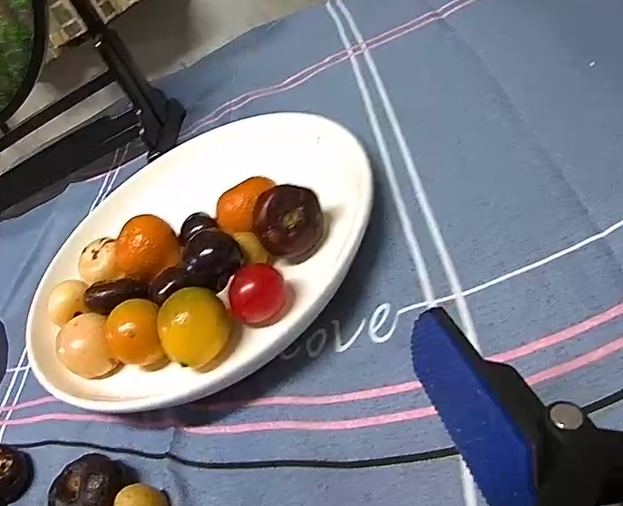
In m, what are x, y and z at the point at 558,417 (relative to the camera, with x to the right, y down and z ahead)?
(0.046, 0.031, 0.077)

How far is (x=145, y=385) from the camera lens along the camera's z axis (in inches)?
10.23

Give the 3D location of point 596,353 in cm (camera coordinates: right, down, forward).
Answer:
(11.4, 4.3, 16.8)

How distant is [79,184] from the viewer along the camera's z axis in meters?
0.534

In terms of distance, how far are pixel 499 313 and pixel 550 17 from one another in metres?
0.265

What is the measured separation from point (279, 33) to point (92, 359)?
1.463 feet

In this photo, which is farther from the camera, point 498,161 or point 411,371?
point 498,161

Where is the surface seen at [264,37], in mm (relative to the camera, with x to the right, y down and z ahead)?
(-53, -269, 570)

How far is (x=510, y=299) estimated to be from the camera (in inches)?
8.08

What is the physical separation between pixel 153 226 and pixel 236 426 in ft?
0.489

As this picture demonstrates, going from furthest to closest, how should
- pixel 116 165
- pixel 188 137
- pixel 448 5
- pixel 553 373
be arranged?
pixel 116 165 > pixel 188 137 > pixel 448 5 > pixel 553 373

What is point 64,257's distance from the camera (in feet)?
1.175

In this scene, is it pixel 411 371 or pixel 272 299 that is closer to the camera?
pixel 411 371

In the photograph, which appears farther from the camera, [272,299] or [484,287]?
[272,299]

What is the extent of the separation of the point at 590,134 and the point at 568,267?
8.8 centimetres

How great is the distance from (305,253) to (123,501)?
170 millimetres

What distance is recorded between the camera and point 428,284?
0.233 metres

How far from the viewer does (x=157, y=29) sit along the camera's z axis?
102.8cm

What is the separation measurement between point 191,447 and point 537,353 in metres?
0.165

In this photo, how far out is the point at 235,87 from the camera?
503 millimetres

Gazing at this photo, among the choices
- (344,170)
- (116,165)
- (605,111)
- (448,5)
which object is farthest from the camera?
(116,165)

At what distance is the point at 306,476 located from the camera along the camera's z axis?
19.4cm

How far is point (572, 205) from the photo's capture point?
0.711ft
